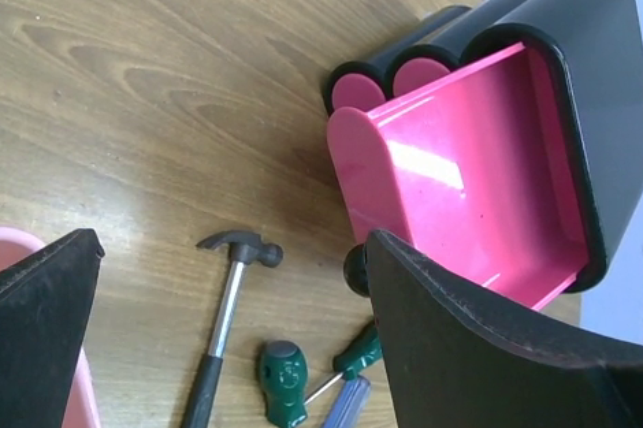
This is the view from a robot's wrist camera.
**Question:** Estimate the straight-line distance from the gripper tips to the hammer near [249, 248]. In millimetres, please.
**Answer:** 220 mm

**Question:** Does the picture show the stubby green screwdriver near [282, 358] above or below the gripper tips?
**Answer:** below

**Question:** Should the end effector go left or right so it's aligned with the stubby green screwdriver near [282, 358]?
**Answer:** right

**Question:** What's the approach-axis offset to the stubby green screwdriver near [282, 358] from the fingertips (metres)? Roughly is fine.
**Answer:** 0.06 m

